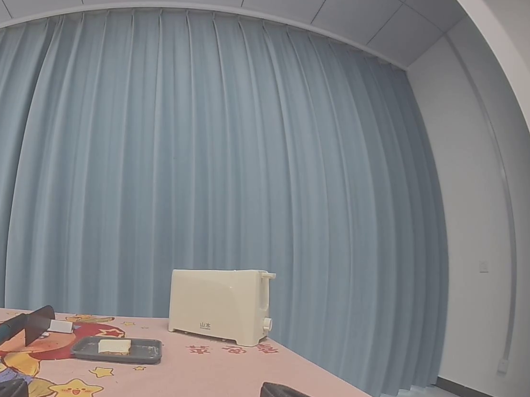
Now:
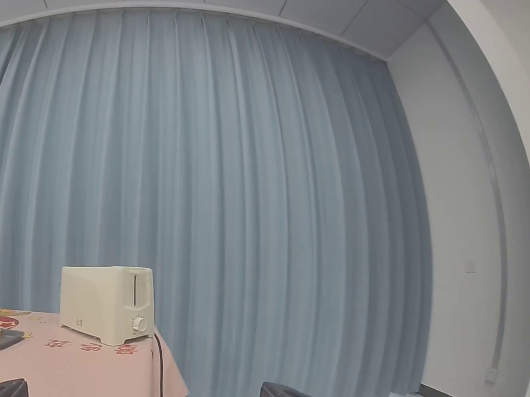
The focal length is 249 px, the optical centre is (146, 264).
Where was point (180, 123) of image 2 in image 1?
[228, 126]
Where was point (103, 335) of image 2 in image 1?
[240, 337]
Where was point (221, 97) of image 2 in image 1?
[264, 102]
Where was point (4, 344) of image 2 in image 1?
[156, 356]
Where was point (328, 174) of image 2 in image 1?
[361, 180]
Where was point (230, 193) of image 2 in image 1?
[277, 196]
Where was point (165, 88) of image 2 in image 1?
[211, 91]
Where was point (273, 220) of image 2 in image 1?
[316, 223]
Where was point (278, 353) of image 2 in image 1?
[319, 349]
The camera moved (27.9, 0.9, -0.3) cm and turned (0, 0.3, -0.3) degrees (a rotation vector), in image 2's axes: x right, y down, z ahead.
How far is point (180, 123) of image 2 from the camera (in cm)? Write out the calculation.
Match in image 1: (228, 126)
Lens distortion: too large to triangulate
Estimated depth ≈ 130.1 cm
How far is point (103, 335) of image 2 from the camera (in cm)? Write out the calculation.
Match in image 1: (240, 337)
Lens distortion: too large to triangulate
Estimated depth ≈ 49.4 cm
